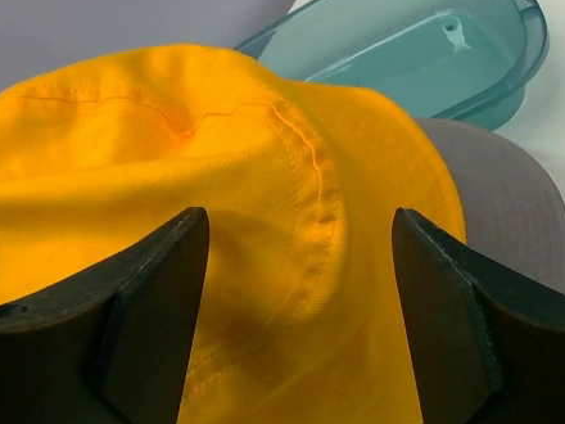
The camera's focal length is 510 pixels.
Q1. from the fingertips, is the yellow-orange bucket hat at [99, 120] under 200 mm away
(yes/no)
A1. yes

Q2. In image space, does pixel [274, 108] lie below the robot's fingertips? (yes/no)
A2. no

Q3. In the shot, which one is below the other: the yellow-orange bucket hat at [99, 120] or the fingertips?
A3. the fingertips

